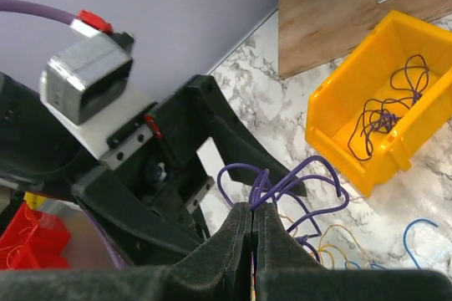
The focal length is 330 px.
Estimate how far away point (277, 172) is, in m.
0.263
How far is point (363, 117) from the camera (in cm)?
42.0
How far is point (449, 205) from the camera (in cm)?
33.7
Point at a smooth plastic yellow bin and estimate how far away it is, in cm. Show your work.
Position in the image: (402, 36)
Edge pixels: (353, 53), (436, 131)
Span in the image = √((436 - 353)² + (131 - 53)²) = 114 px
Actual span ≈ 12.9 cm
Depth = focal length × actual span / span in the image = 330 × 12.9 / 114 = 37.3 cm
